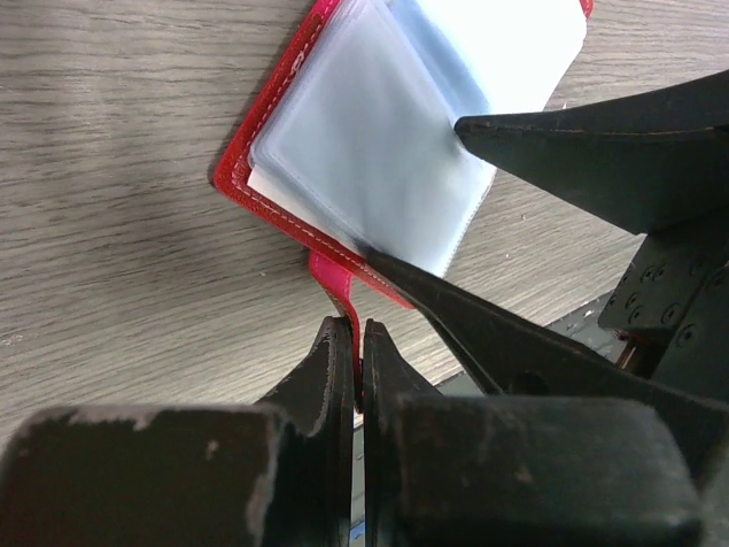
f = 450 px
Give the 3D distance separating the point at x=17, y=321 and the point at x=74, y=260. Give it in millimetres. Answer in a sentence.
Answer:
A string stretched from the point at x=17, y=321 to the point at x=74, y=260 would measure 19mm.
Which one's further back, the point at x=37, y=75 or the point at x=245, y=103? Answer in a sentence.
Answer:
Between the point at x=37, y=75 and the point at x=245, y=103, the greater distance from the camera belongs to the point at x=245, y=103.
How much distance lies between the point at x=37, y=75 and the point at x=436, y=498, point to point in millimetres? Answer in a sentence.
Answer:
The real-world distance between the point at x=37, y=75 and the point at x=436, y=498 is approximately 118mm.
